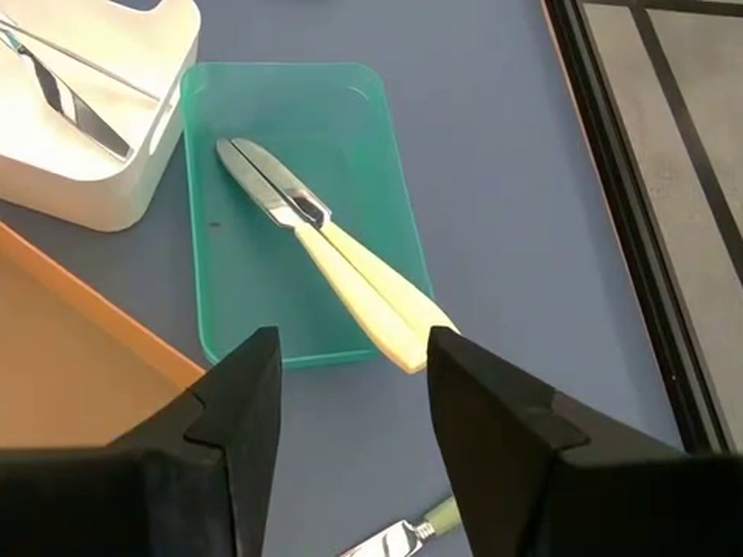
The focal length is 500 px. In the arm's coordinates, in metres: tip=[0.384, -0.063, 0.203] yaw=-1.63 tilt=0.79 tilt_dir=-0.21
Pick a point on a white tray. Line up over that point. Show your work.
White tray: at (126, 178)
Where the gripper would land: (261, 448)
Error right in the picture ≈ -0.087 m
Error up in the picture ≈ 0.135 m
Picture right, in the arm's axes = (cos(yaw), sin(yaw)) = (cos(-1.63), sin(-1.63)) = (-0.059, -0.998)
Picture up, in the arm's axes = (-sin(yaw), cos(yaw)) = (0.998, -0.059)
Move = error right · picture right + error up · picture up = -0.087 · (-0.059, -0.998) + 0.135 · (0.998, -0.059) = (0.140, 0.079) m
Target = tip + move = (0.384, -0.063) + (0.140, 0.079) = (0.524, 0.016) m
Length of the move = √(0.140² + 0.079²) = 0.161 m
Lined up before the move (within 0.02 m)? 0.161 ≥ 0.02, so no
